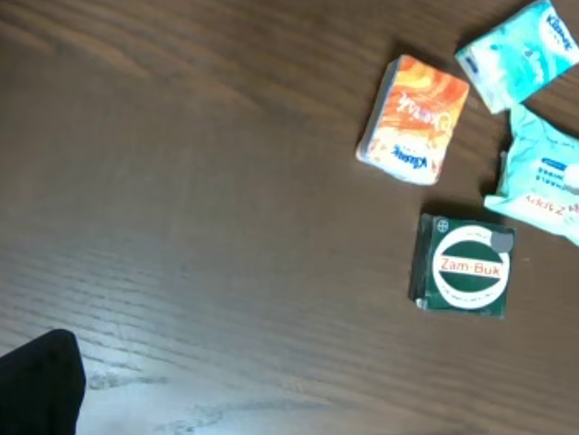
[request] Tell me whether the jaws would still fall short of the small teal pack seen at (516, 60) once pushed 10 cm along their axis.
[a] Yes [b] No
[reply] [a]
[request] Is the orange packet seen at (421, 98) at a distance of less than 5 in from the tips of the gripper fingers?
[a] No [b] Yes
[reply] [a]
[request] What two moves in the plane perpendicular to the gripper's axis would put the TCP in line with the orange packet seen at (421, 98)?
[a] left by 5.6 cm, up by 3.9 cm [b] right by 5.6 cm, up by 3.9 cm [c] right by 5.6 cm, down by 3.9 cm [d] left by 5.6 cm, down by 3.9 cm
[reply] [c]
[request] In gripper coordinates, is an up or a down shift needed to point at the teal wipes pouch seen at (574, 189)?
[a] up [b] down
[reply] [b]
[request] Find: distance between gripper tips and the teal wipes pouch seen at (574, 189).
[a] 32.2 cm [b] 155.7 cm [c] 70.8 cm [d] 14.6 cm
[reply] [a]
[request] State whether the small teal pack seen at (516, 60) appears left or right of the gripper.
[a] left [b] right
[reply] [b]
